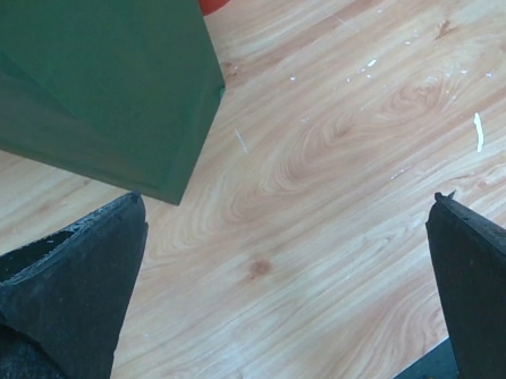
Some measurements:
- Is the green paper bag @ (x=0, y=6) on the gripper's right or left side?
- Left.
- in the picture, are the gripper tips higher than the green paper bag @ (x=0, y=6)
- No.
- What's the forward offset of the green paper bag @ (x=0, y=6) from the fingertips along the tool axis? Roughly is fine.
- 2 inches.
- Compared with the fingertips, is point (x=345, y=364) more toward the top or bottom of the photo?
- Bottom.
